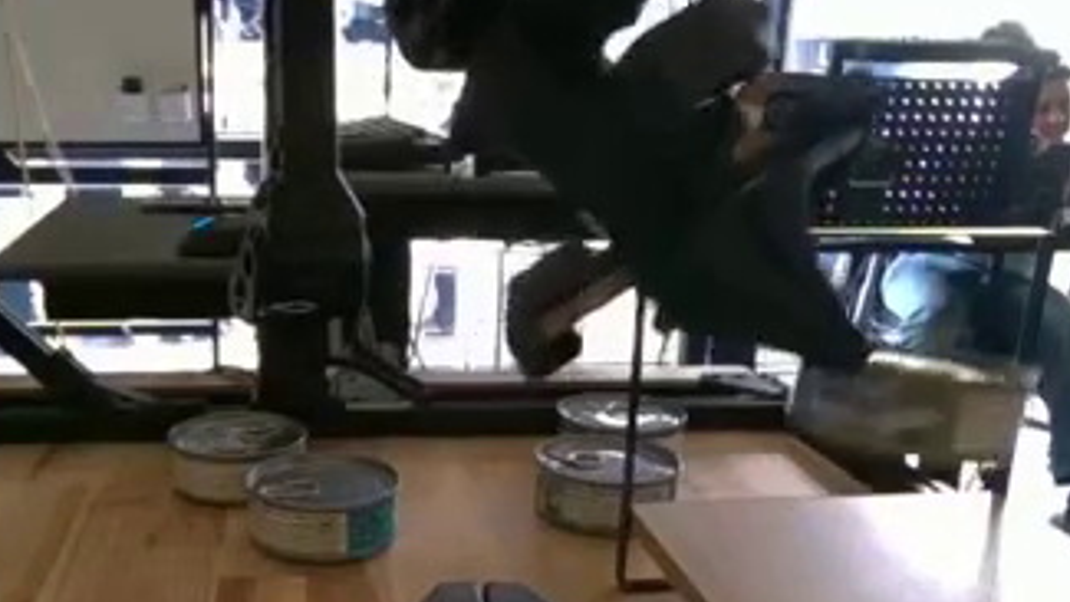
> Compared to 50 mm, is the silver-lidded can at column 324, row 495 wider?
Yes
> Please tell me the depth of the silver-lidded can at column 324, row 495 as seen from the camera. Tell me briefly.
Measured from the camera, the silver-lidded can at column 324, row 495 is 582 mm away.
